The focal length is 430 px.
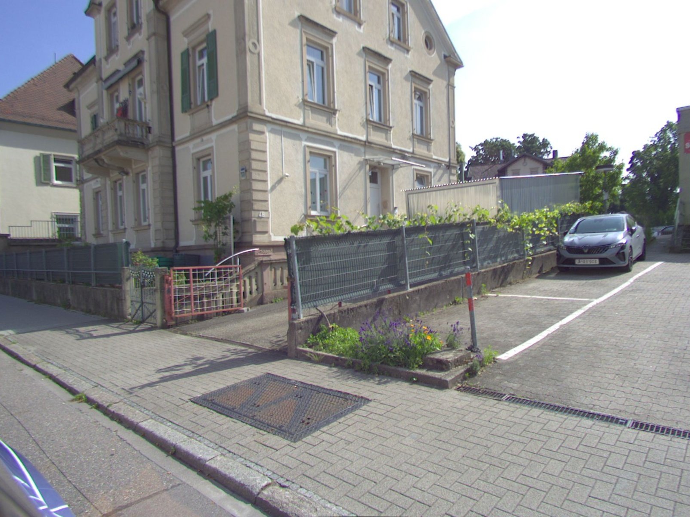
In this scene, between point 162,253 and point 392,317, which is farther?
point 162,253

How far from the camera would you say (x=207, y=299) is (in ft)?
30.9

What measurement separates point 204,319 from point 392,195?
9.96 meters

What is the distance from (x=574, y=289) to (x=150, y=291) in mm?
9391

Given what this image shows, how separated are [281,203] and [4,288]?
15.5 m

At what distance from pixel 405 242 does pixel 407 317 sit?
127cm

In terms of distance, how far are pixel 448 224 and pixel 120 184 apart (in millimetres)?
15904

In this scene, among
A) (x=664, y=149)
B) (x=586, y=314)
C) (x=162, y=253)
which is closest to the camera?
(x=586, y=314)

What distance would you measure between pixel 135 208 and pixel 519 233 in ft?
46.5

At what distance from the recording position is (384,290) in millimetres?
7452

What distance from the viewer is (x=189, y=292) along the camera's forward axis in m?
11.2

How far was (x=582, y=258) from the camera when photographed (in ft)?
34.4

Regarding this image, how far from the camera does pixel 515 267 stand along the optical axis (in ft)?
34.2

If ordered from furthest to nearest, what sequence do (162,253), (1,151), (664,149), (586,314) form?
(664,149)
(1,151)
(162,253)
(586,314)

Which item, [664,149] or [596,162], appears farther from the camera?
[664,149]

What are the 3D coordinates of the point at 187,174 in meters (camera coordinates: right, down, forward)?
(-5.39, -2.80, 15.08)

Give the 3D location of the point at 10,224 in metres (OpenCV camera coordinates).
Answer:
(-18.88, -1.89, 25.26)

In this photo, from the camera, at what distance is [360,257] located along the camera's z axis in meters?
6.84

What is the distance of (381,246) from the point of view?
7.20 meters

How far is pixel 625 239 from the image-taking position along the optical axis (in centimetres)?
1021

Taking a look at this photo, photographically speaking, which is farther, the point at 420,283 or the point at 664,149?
the point at 664,149

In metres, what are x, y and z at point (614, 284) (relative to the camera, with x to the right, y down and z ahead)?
(5.58, 0.52, 8.64)

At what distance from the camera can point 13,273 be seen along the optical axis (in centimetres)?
1979
